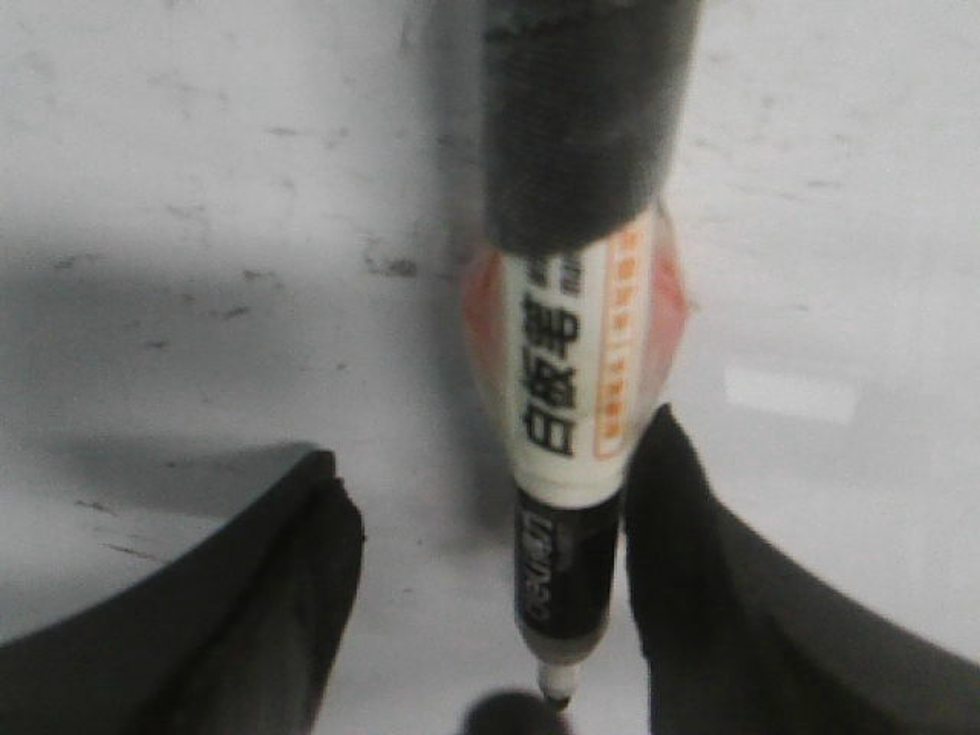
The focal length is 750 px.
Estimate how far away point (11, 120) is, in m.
0.100
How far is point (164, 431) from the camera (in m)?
0.131
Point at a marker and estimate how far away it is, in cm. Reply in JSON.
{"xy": [584, 72], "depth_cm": 6.5}
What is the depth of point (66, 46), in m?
0.093
